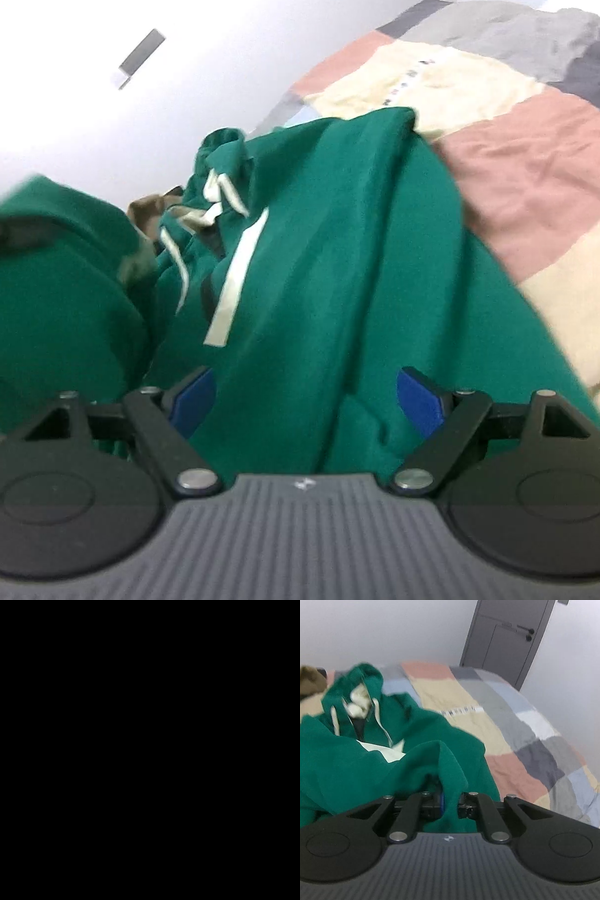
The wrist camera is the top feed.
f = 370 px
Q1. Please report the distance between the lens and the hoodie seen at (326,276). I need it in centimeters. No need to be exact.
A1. 26 centimeters

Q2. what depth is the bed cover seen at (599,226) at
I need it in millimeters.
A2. 151 millimeters

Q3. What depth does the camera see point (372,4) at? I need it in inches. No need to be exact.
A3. 53 inches

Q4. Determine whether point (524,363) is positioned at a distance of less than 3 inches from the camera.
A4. no

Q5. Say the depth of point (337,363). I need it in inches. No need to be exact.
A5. 9 inches

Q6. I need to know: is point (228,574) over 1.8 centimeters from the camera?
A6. yes

